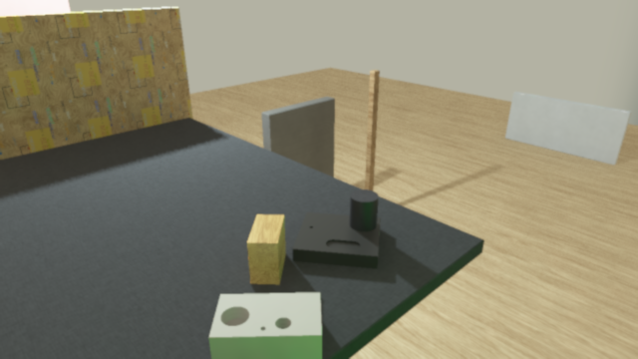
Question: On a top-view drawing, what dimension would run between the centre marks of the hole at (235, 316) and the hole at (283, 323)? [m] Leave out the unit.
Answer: 0.06

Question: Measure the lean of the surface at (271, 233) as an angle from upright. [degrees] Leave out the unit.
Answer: 90

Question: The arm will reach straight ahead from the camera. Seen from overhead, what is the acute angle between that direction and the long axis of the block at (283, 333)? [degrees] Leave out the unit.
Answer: 89

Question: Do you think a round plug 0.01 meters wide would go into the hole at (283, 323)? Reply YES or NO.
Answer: YES

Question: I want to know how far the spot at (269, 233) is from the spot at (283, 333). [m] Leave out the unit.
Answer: 0.18

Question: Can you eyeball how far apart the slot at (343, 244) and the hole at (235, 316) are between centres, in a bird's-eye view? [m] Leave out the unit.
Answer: 0.24

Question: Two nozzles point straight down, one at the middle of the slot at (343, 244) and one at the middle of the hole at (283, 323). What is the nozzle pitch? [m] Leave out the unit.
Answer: 0.22

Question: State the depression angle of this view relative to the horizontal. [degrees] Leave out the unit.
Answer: 25

